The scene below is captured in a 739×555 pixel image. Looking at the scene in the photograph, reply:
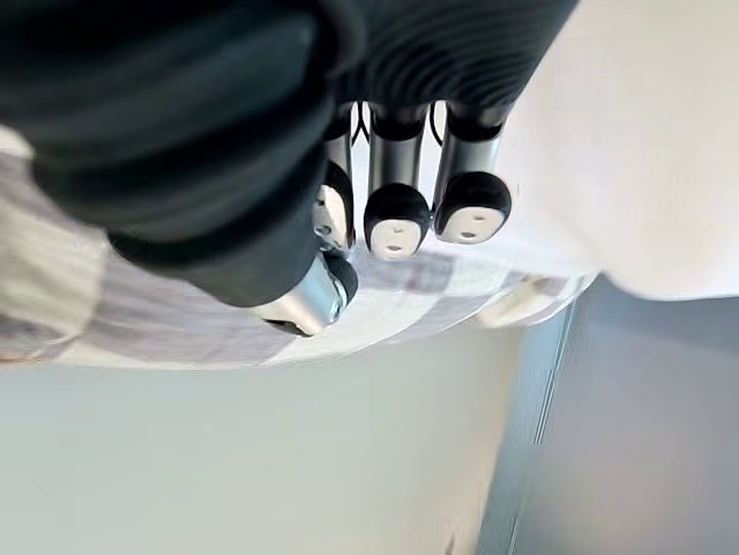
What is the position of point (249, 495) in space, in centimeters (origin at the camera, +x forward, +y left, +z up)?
(59.8, 18.9, -35.0)

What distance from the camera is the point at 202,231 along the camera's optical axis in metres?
0.062

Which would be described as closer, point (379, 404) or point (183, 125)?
point (183, 125)

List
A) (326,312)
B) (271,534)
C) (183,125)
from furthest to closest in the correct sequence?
(271,534), (326,312), (183,125)

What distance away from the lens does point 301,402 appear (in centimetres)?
63.8

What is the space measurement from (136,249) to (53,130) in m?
0.024

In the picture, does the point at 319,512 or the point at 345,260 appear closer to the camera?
the point at 345,260

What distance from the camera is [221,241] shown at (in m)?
0.064

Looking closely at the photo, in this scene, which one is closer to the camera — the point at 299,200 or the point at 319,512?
the point at 299,200

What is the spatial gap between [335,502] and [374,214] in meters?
0.778

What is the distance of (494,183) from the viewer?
0.379 feet

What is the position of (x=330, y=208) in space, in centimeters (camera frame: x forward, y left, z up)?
(12.1, 1.0, 2.9)

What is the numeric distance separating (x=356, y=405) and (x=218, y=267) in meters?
0.709

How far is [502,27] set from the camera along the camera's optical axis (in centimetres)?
6.6

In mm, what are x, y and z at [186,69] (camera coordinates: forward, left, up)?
(43, 22, 27)

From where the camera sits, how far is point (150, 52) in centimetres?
4.1

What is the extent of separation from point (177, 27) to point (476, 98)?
0.071 m

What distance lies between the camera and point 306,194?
6.9cm

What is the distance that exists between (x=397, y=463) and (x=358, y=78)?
3.002ft

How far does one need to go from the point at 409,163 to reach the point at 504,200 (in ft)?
0.114

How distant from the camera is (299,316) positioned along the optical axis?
0.349ft

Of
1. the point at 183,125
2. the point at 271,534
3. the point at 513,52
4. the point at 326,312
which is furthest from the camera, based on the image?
the point at 271,534

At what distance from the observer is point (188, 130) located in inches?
1.92
